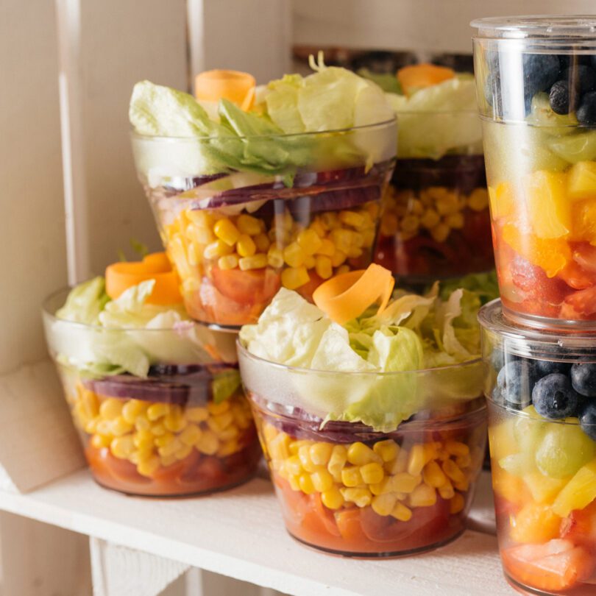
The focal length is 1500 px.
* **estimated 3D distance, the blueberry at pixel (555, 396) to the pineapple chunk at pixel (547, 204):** 6.6 cm.
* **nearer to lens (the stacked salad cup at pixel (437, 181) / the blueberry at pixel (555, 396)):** The blueberry.
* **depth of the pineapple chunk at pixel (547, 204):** 50.2 cm.
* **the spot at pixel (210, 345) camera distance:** 63.6 cm.
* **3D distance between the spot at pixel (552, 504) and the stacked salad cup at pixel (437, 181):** 18.0 cm.
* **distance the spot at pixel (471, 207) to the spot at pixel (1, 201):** 20.8 cm.
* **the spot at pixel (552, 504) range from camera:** 52.3 cm.
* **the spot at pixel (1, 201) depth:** 66.6 cm.
